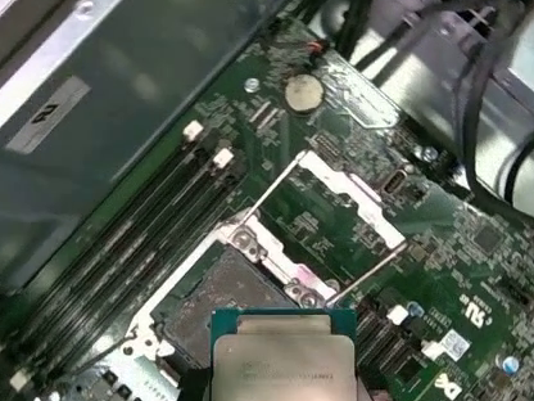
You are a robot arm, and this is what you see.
What's the length of the vector from the cpu cover at (354, 194) to the green motherboard at (488, 258)?
Around 7.7 centimetres.

Not the length, the width: how wide is the round coin battery at (303, 93)?
Around 2.1 centimetres.

